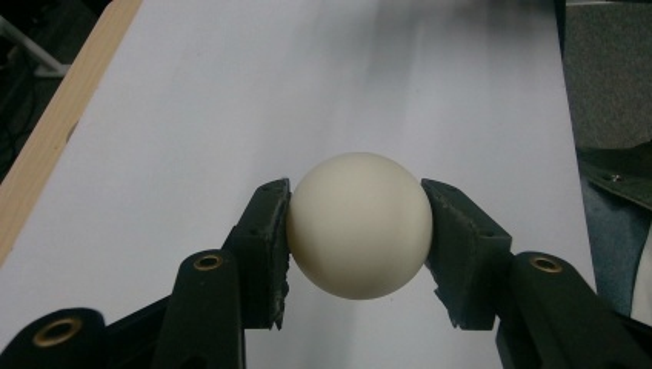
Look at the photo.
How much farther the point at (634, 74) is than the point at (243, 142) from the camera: 0.631 m.
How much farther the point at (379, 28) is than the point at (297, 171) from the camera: 0.050 m.
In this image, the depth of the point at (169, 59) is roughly 0.404 m.
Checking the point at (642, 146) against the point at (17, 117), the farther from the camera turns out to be the point at (17, 117).
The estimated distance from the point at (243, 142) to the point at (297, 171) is 0.068 m.
